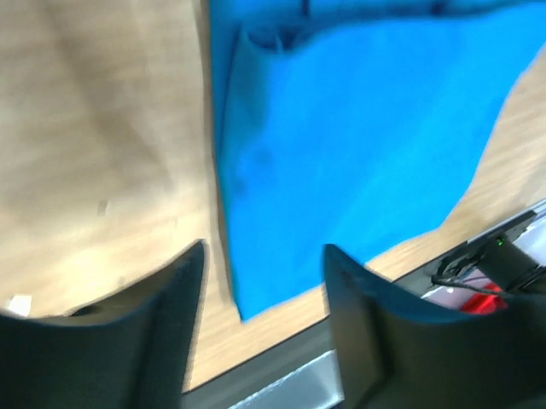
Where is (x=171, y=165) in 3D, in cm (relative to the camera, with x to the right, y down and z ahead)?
(-4.7, -1.9, 15.4)

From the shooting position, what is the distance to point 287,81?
0.442 feet

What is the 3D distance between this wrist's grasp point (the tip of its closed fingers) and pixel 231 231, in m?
0.044

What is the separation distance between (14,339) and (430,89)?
0.658ft

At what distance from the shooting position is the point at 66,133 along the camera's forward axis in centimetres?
12.3

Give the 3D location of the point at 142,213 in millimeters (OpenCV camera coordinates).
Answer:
(-65, 3, 164)

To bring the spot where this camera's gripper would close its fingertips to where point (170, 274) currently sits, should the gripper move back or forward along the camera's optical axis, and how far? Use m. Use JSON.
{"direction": "back", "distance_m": 0.046}

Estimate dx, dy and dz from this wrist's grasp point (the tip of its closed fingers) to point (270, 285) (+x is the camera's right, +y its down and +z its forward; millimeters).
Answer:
(1, 39, 92)

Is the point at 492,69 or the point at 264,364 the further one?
the point at 264,364

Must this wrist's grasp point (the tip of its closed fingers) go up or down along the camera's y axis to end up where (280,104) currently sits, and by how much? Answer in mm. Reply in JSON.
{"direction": "up", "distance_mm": 61}

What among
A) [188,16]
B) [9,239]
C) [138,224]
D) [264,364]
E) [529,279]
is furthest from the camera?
[529,279]

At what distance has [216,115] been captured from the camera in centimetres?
14.6

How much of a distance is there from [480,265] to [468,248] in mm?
54

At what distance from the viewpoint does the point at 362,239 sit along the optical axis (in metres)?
0.264

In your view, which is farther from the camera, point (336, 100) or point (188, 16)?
point (336, 100)

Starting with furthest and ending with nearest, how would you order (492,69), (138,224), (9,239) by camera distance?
(492,69) → (138,224) → (9,239)

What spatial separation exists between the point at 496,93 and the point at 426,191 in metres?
0.082

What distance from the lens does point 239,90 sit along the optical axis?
13.6cm

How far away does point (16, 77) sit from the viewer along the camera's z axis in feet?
0.344

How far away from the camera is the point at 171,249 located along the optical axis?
0.623ft

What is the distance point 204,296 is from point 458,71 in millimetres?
212

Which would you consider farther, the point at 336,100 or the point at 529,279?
the point at 529,279

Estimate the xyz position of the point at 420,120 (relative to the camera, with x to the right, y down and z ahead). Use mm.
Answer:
(86, -51, 196)

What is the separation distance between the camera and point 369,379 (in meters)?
0.083

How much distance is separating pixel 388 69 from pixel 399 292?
11.4cm

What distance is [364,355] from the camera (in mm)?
87

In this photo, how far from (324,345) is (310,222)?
292 millimetres
